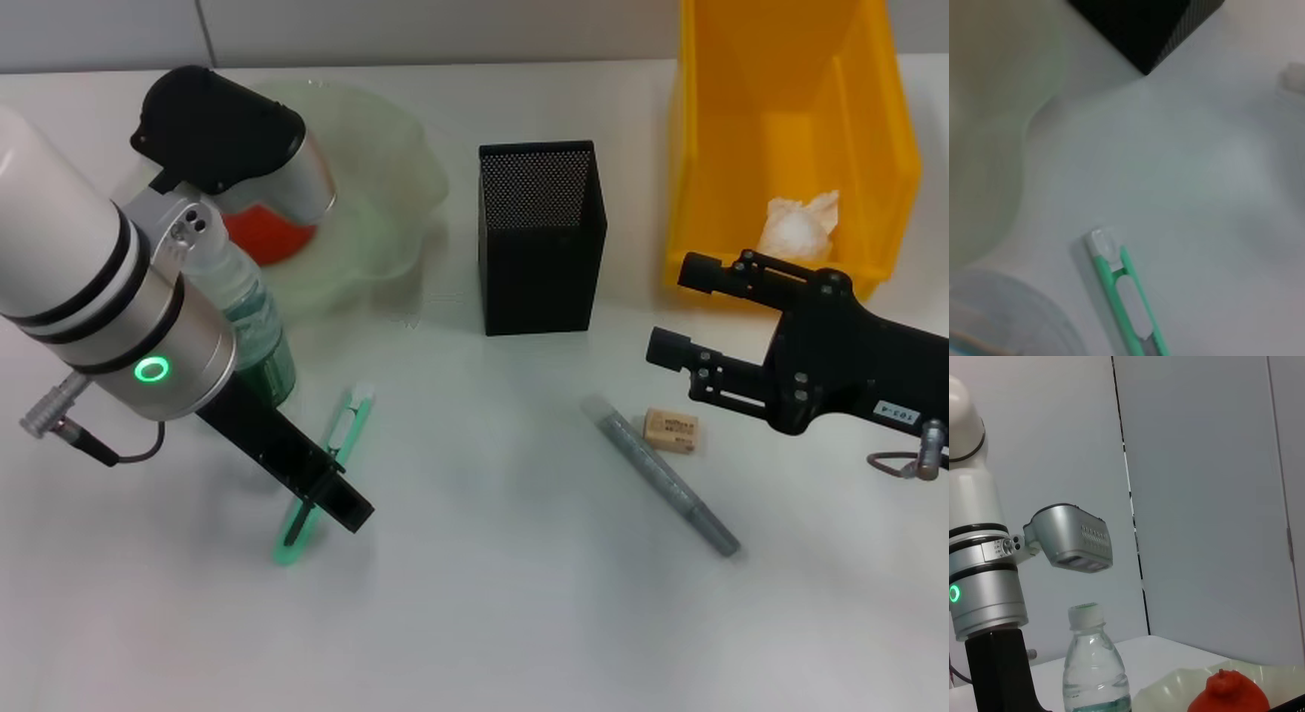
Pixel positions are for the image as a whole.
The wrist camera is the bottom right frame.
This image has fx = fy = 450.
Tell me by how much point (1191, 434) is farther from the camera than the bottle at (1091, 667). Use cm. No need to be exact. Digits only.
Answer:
39
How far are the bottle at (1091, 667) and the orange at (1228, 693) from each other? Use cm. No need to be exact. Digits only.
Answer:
16
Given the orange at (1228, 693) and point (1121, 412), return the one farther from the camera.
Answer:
point (1121, 412)
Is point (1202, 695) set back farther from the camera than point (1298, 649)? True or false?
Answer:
False.
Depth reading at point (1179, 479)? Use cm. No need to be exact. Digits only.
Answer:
82
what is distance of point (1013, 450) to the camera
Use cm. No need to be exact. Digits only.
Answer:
88
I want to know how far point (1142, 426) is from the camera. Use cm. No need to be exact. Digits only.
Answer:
91
